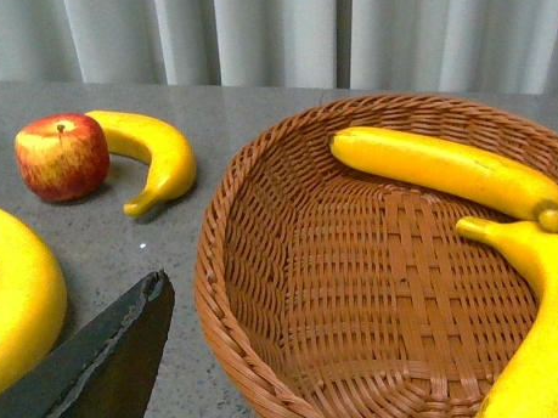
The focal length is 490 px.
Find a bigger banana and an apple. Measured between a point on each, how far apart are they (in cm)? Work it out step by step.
Bigger banana: pixel (488, 178), depth ~ 34.5 cm
Apple: pixel (61, 150), depth ~ 38.1 cm
Difference across the image ~ 32.5 cm
Depth difference = 38.1 - 34.5 = 3.6 cm
Total distance = sqrt(difference across the image**2 + depth difference**2) = sqrt(32.5**2 + 3.6**2) = 32.7 cm
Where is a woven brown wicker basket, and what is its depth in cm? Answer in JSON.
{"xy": [364, 326], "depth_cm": 27.8}
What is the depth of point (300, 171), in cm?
38.8
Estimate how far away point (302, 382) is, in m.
0.244
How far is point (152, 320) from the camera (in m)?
0.089
